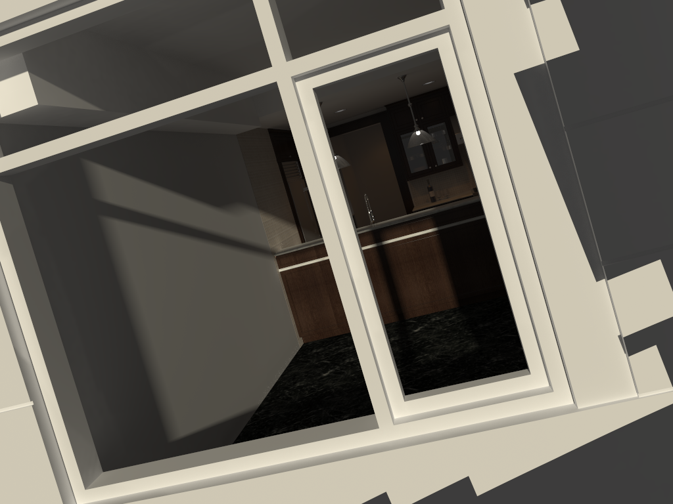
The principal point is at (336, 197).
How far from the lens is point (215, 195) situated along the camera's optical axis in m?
5.41

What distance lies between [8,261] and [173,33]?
1.97m

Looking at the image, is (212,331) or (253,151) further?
(253,151)

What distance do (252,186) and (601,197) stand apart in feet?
15.4

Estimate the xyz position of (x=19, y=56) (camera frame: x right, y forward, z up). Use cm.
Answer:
(-156, 285, 69)

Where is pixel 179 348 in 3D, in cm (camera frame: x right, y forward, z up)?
(-110, 406, -106)

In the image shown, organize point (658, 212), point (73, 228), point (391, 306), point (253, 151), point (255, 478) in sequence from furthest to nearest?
point (253, 151) → point (391, 306) → point (73, 228) → point (255, 478) → point (658, 212)

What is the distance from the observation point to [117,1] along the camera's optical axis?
251 centimetres

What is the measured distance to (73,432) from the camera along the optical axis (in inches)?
109

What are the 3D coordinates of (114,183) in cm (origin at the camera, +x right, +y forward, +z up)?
(-148, 386, 9)

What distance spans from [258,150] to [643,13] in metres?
5.31

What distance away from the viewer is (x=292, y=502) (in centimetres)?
248

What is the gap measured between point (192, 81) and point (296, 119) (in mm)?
2688

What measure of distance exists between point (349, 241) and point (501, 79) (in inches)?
35.6

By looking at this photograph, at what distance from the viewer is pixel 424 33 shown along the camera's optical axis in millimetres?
2342

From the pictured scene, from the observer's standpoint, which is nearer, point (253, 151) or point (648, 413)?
point (648, 413)

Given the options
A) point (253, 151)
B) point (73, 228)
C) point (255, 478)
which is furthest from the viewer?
point (253, 151)

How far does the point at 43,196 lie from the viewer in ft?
10.4

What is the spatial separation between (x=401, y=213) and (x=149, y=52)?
31.0ft

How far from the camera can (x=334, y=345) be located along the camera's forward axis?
20.4 feet

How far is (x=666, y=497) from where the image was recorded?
2.25m

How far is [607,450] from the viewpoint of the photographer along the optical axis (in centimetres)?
226

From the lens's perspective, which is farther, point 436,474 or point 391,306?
point 391,306
